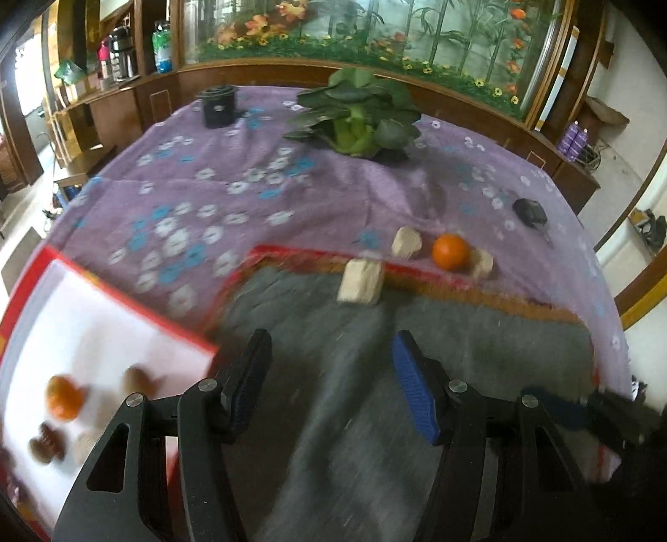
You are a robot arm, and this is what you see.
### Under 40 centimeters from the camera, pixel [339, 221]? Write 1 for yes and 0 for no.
1

